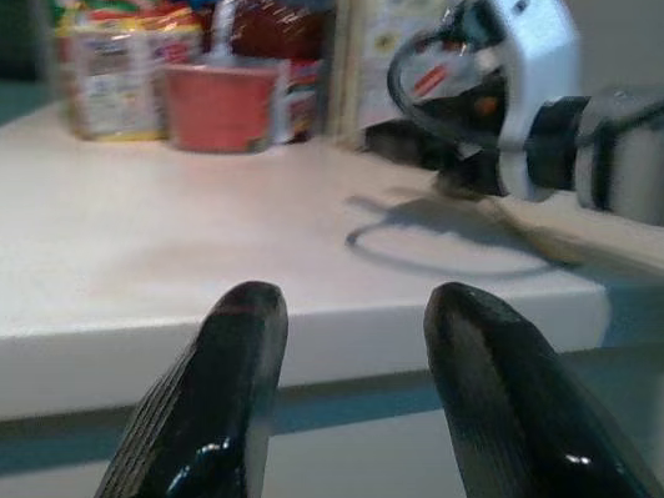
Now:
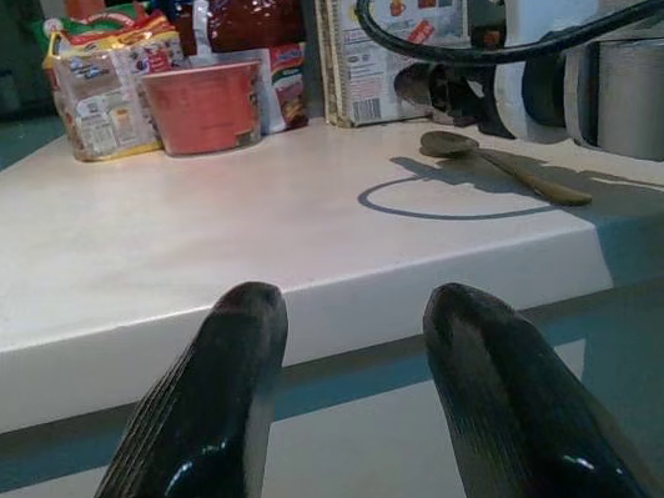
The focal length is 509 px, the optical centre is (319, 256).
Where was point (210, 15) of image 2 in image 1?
[234, 17]
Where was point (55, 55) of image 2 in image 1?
[76, 26]
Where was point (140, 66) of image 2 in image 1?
[157, 54]
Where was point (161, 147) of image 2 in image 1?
[165, 138]
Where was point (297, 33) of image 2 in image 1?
[317, 50]
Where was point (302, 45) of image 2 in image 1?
[320, 63]
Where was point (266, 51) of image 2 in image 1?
[285, 63]
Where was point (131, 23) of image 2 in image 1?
[151, 8]
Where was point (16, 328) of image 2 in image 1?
[74, 307]
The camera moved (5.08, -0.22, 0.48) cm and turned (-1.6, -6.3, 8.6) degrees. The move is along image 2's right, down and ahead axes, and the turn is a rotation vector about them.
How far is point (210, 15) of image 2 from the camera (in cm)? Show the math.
Match in image 1: (234, 17)
Lens distortion: small
Corrected for the turn = (234, 17) rotated by (1.6, 6.3, -8.6) degrees = (254, 15)
Shift in x = 254 - 210 = 44 px
Pixels from centre = 254 - 319 = -65 px
Depth = (focal length * move right - pixels from centre * move ahead) / shift = (509 * 5.08 - (-65) * 0.48) / 44 = (2585.72 - (-31.2)) / 44 = 2616.92 / 44 = 59.5 cm
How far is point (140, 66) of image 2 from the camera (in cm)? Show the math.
Match in image 1: (157, 54)
Lens distortion: small
Corrected for the turn = (157, 54) rotated by (1.6, 6.3, -8.6) degrees = (187, 66)
Shift in x = 187 - 140 = 47 px
Pixels from centre = 187 - 319 = -132 px
Depth = (focal length * move right - pixels from centre * move ahead) / shift = (509 * 5.08 - (-132) * 0.48) / 47 = (2585.72 - (-63.36)) / 47 = 2649.08 / 47 = 56.4 cm
